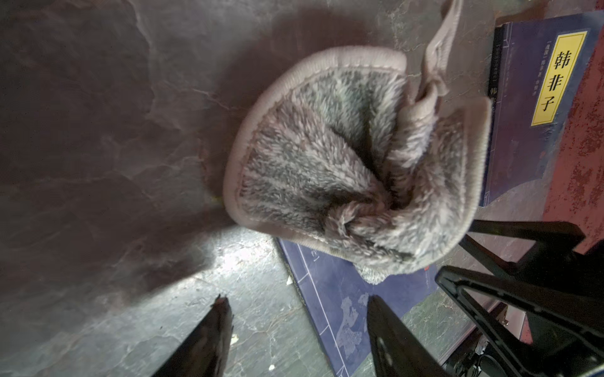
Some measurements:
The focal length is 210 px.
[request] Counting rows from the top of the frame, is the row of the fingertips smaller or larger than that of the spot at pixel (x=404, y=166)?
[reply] larger
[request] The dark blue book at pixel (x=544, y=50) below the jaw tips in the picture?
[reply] no
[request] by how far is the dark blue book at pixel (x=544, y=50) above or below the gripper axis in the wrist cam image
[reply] 4 in up
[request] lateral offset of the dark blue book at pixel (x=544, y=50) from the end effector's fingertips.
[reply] 10 in to the right
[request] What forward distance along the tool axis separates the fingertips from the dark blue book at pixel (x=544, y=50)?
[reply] 8 in
